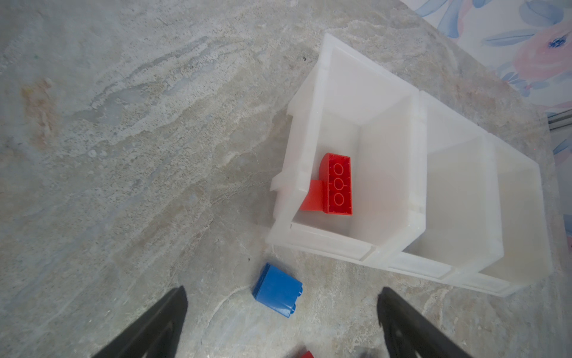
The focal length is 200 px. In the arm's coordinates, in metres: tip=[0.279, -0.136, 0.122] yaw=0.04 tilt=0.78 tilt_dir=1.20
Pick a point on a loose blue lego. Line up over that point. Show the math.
Loose blue lego: at (276, 288)
Going straight down, the gripper lands at: (241, 262)
Offset right in the picture: about 0.030 m
Offset up in the picture: about -0.021 m
Picture right, in the arm's axes = (cos(yaw), sin(yaw)) = (cos(0.04), sin(0.04)) = (0.999, 0.040)
Picture up, in the arm's axes = (-sin(yaw), cos(yaw)) = (-0.040, 0.999)
Move = offset right * picture right + offset up * picture up = 0.030 * (0.999, 0.040) + (-0.021) * (-0.040, 0.999) = (0.031, -0.020) m
Target = tip + move = (0.279, -0.136) + (0.031, -0.020) = (0.310, -0.156) m
Length of the move = sqrt(0.031^2 + (-0.020)^2) = 0.037 m
Lined up before the move (within 0.02 m)? 0.037 >= 0.02, so no
